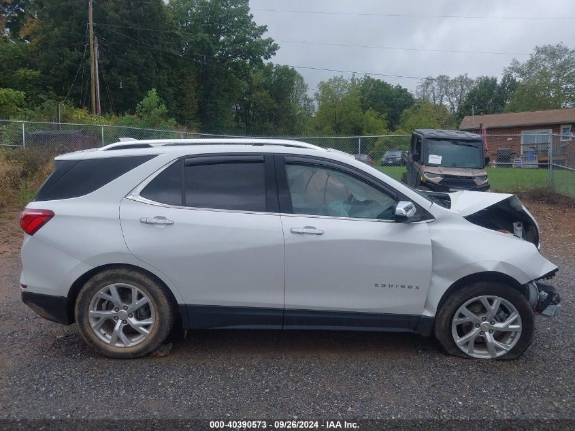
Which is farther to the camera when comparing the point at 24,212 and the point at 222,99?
the point at 222,99

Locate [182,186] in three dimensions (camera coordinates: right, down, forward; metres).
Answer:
(-0.89, -0.25, 4.39)

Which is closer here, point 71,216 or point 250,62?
point 71,216

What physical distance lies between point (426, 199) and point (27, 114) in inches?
770

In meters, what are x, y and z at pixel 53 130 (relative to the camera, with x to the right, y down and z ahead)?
(-7.16, -2.60, 15.85)

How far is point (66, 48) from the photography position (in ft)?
119

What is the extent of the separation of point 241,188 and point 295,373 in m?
1.57

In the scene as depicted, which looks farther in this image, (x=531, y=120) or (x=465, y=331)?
(x=531, y=120)

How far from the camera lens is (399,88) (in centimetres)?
7556

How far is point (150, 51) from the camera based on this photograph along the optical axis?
138 ft

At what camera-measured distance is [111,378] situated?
4.03 meters

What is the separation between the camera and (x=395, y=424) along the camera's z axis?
3387 millimetres

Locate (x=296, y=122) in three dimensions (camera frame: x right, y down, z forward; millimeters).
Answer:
(1084, -11345, 63562)

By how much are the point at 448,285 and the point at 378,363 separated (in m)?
0.86

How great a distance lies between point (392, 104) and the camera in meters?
73.6

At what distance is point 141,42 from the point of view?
135 feet

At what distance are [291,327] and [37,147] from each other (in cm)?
1229

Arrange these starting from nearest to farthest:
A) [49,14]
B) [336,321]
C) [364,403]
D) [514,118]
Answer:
[364,403] < [336,321] < [49,14] < [514,118]

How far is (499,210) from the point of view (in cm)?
513

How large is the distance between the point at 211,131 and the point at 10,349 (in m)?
45.5

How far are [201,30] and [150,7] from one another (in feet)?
27.4

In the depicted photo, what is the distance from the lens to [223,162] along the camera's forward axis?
14.6 feet

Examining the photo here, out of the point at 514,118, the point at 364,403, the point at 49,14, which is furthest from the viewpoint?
the point at 514,118
